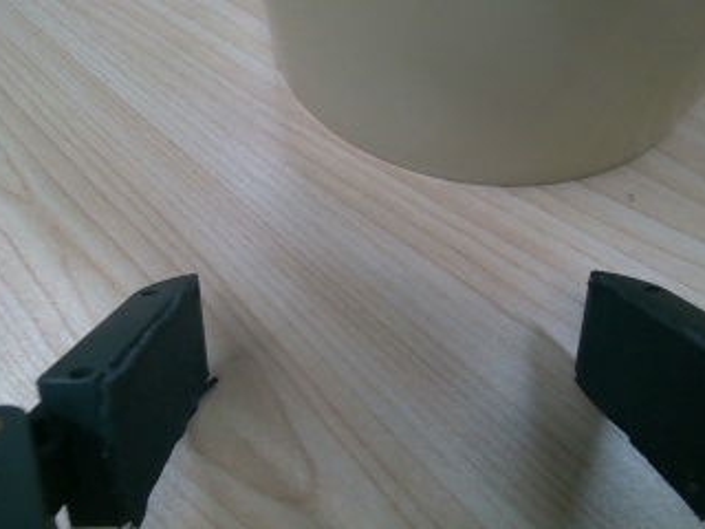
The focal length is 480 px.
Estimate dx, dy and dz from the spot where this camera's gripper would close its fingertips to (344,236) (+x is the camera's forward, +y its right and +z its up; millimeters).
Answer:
(6, -10, 13)

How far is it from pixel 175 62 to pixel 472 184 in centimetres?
10.0

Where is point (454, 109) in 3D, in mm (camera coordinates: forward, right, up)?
(107, 23, 35)

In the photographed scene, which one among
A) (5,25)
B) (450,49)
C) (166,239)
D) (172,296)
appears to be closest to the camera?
(172,296)

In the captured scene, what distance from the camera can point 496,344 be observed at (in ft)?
0.345

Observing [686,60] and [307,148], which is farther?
[307,148]

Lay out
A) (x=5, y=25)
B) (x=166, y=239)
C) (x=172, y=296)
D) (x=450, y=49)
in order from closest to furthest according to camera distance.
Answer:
1. (x=172, y=296)
2. (x=450, y=49)
3. (x=166, y=239)
4. (x=5, y=25)

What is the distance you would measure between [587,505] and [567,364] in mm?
27

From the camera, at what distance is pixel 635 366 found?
7.5cm

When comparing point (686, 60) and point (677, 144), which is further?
point (677, 144)

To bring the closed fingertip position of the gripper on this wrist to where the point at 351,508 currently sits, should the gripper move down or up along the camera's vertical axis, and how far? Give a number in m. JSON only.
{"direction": "down", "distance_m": 0.039}

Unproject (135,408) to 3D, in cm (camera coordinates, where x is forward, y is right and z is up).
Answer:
(6.1, -2.8, -1.8)

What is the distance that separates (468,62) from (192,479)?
0.323 ft

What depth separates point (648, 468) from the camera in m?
0.093

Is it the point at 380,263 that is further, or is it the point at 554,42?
the point at 380,263

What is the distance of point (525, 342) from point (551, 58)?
0.059m

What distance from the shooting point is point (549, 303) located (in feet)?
0.361

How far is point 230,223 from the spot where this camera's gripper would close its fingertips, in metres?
0.043

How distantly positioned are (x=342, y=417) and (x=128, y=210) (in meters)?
0.076

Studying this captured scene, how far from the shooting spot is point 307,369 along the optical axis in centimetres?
10.3

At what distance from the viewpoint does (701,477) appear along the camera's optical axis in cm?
6.4

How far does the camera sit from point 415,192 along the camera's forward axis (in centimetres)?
12.5

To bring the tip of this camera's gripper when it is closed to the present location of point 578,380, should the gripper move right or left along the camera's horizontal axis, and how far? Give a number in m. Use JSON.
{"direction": "right", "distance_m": 0.039}

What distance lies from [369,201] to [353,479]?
6.6 centimetres

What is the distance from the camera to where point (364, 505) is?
9.0cm

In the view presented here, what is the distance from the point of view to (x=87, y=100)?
0.142m

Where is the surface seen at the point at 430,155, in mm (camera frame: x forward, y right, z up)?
(122, 20, 28)
